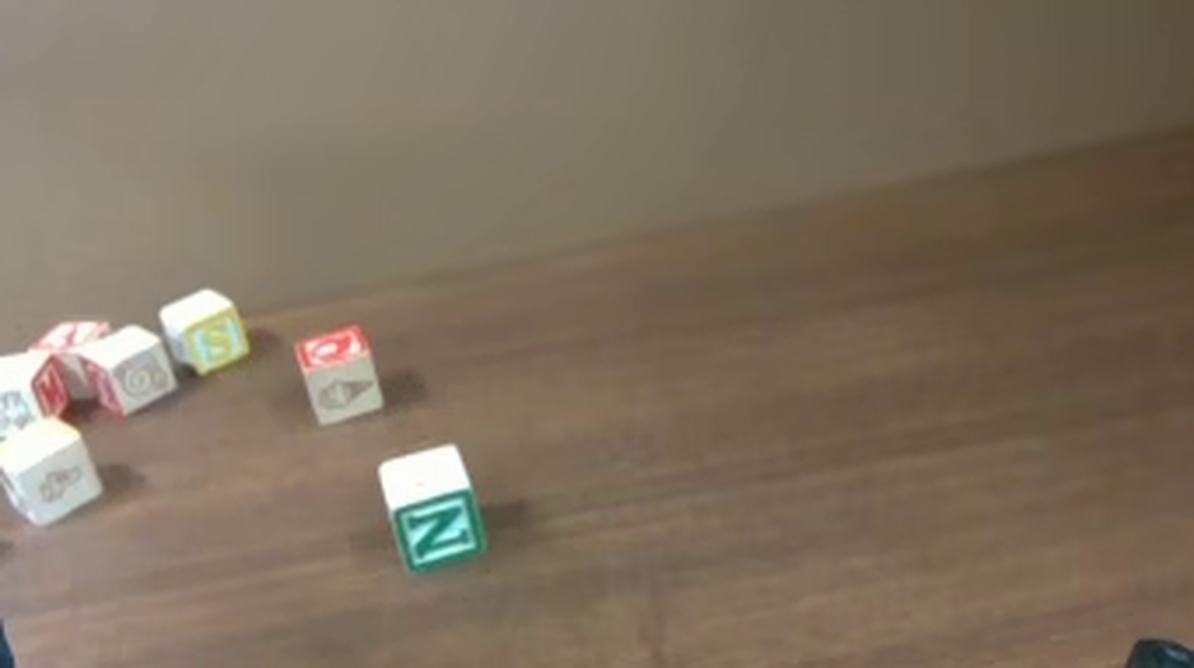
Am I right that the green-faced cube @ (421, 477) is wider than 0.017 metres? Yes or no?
Yes.
